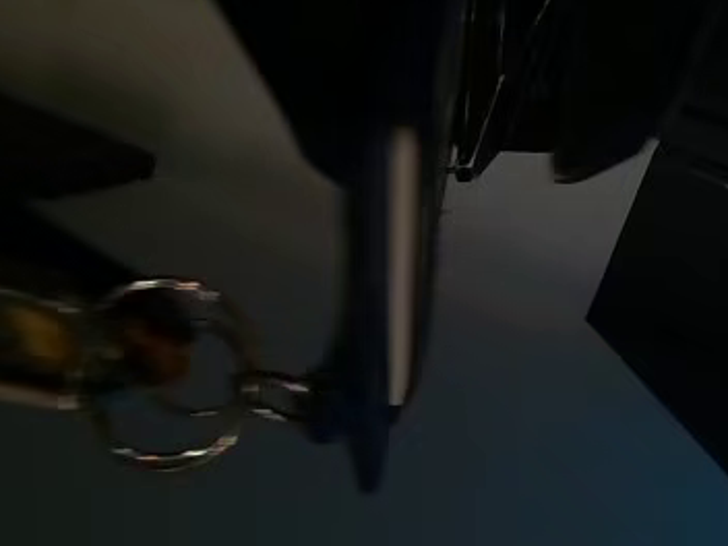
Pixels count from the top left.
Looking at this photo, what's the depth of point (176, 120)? 88.8 centimeters
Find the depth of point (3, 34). 89.4 centimeters
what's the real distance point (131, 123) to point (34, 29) 14.6 centimeters
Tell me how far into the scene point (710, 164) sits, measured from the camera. 88.7 centimeters
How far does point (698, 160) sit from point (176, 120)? 56.8 centimeters
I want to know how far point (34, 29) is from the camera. 89.2 centimeters
